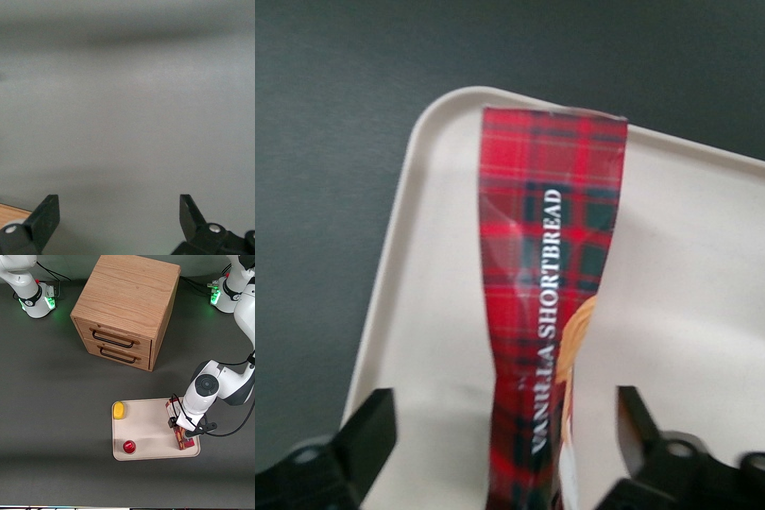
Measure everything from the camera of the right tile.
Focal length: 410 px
In this photo, does the tartan carton at x=547, y=351 lie less than 2 inches from the point the shot was taken from?
a) No
b) Yes
Answer:
a
Find the real distance, not the image one, between the spot at x=664, y=311 and the tartan carton at x=547, y=351.
a) 2.8 inches
b) 1.5 inches
c) 9.9 inches
d) 5.3 inches
Answer:
d
Q: distance between the spot at x=729, y=109 and the spot at x=267, y=339?
a) 22.9 inches
b) 10.8 inches
c) 2.4 inches
d) 5.0 inches
Answer:
b
Between the spot at x=729, y=109 and the spot at x=535, y=179, which is at greater depth?
a) the spot at x=729, y=109
b) the spot at x=535, y=179
Answer:
a
Depth check: which is nearer the camera, the spot at x=735, y=284 or the spot at x=566, y=346?
a) the spot at x=735, y=284
b) the spot at x=566, y=346
Answer:
b
Depth to the spot at x=300, y=158, please.
a) 33.6 inches
b) 8.5 inches
c) 16.9 inches
d) 4.3 inches
Answer:
b
